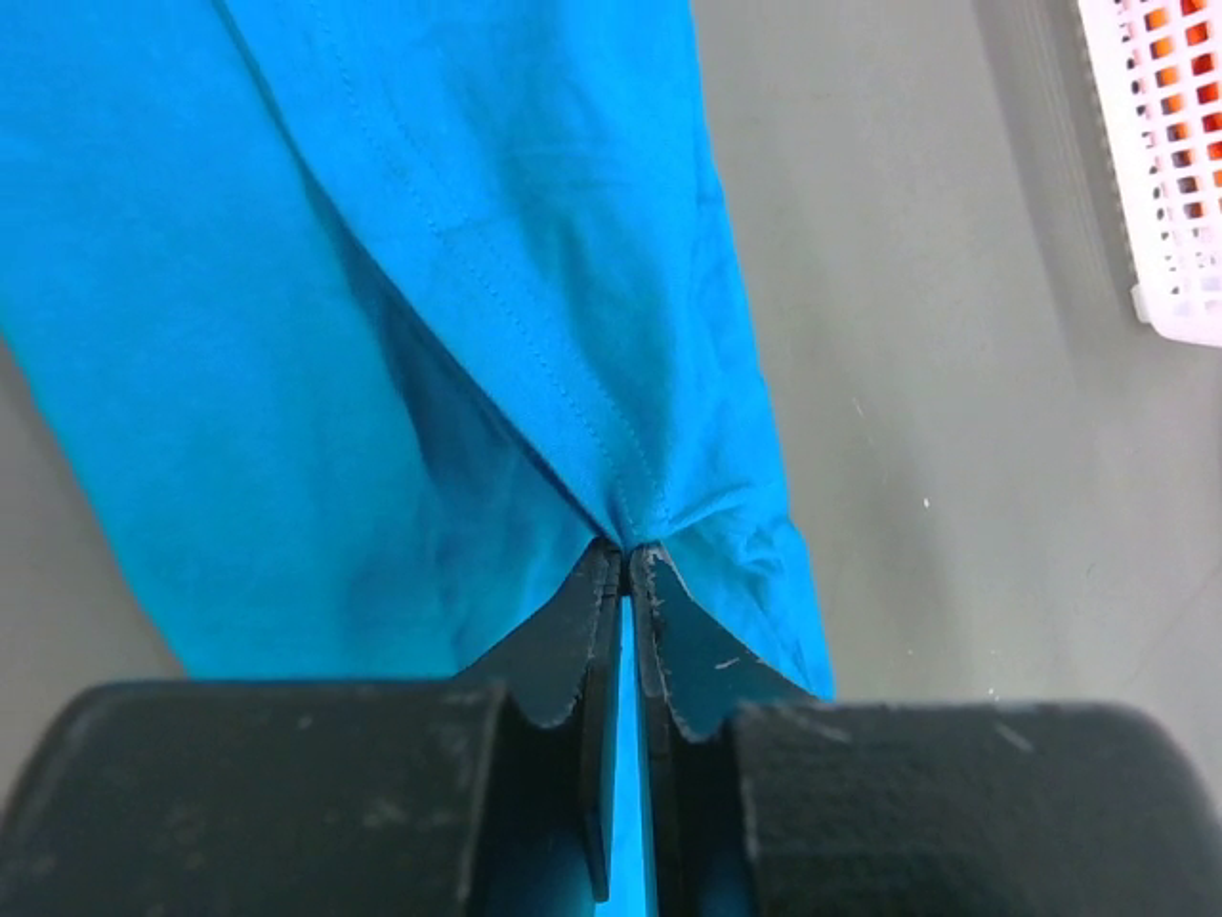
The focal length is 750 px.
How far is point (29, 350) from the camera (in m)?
0.122
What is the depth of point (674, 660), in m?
0.085
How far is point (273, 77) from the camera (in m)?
0.137
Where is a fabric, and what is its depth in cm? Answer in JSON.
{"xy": [478, 325], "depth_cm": 15.5}
